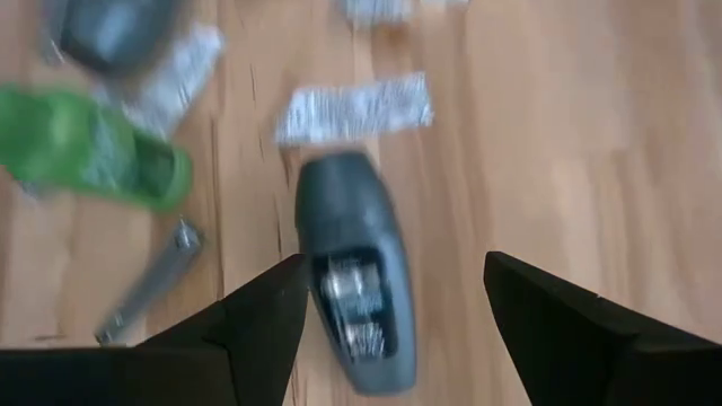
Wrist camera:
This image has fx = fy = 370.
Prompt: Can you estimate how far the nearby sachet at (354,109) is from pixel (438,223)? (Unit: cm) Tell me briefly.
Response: Pixel (438,223) and the nearby sachet at (354,109) sit about 7.7 cm from each other.

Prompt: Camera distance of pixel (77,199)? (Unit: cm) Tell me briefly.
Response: The estimated depth of pixel (77,199) from the camera is 21.2 cm.

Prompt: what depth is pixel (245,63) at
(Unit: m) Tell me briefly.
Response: In camera coordinates, pixel (245,63) has a depth of 0.217 m.

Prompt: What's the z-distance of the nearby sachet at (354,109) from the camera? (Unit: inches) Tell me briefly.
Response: From the lens, the nearby sachet at (354,109) is about 8.0 in away.

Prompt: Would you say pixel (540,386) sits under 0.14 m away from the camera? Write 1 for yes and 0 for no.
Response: 1

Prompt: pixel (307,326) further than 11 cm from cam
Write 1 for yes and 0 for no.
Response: 1

